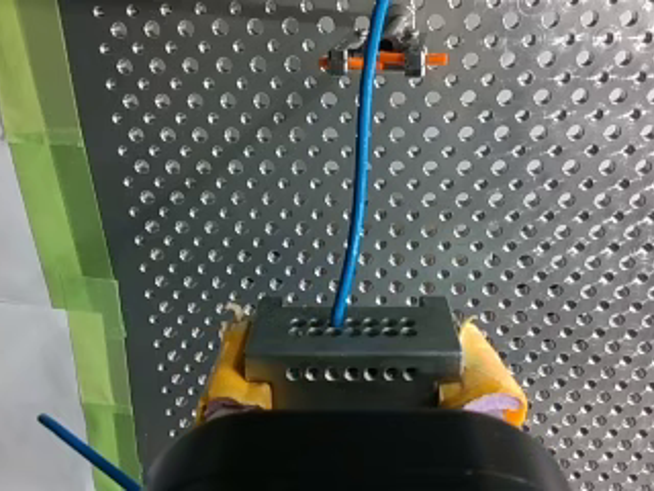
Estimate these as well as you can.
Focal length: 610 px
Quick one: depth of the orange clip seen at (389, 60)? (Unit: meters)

0.193 meters

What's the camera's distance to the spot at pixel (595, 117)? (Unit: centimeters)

34.4 centimeters

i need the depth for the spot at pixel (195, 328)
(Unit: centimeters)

43.4 centimeters

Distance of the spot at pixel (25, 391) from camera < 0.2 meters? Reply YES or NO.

NO

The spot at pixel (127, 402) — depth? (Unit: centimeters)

46.8 centimeters

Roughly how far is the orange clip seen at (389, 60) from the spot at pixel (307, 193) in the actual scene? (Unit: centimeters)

19.5 centimeters

